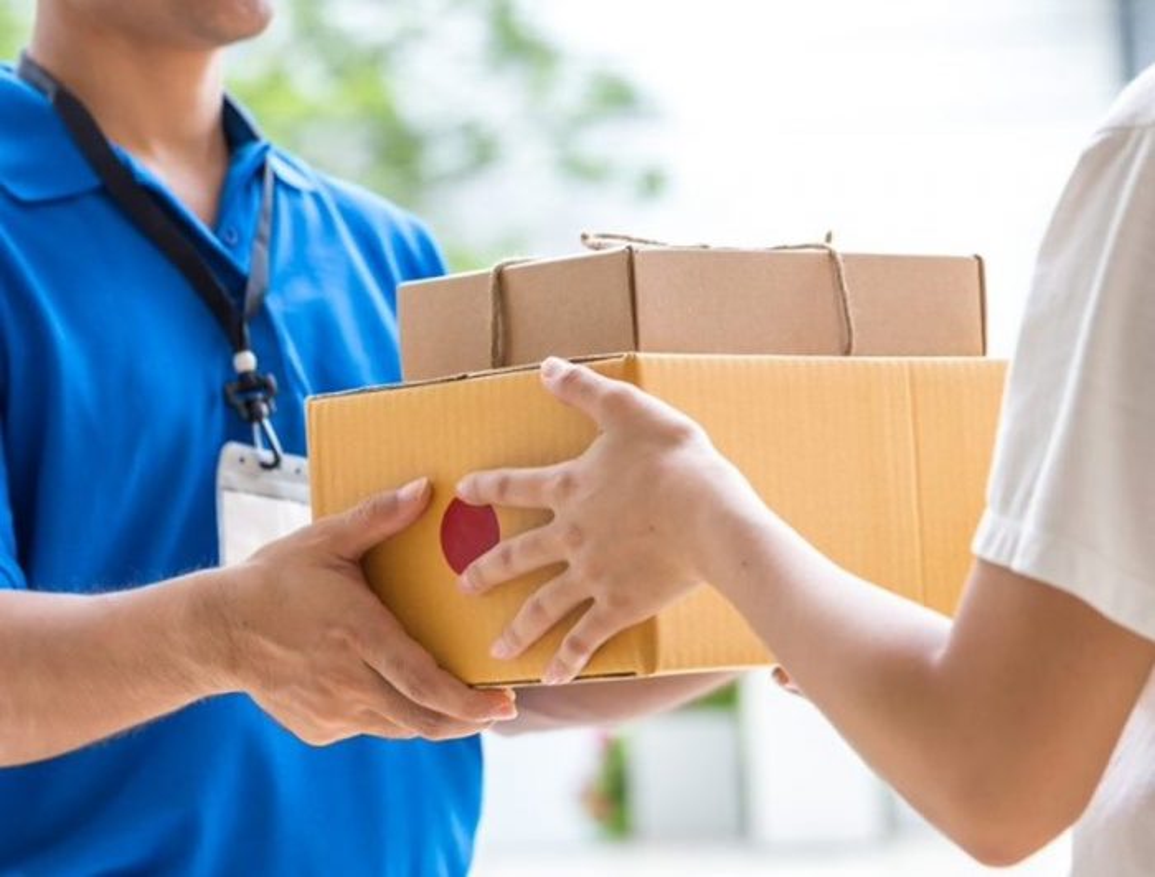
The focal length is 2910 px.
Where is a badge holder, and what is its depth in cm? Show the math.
Position in the image: (258, 473)
Endpoints: (251, 351), (258, 548)
Size in the image = sqrt((258 - 251)^2 + (548 - 351)^2) = 197 px
True size ≈ 11.7 cm
Distance = focal length * true size / size in the image = 2910 * 11.7 / 197 = 172.8 cm
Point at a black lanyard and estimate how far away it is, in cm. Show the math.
Position in the image: (185, 256)
Endpoints: (27, 55), (281, 454)
Size in the image = sqrt((281 - 27)^2 + (454 - 55)^2) = 473 px
True size ≈ 28.6 cm
Distance = focal length * true size / size in the image = 2910 * 28.6 / 473 = 176.0 cm
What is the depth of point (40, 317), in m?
1.686
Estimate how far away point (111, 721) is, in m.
1.623
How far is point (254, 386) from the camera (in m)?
1.737
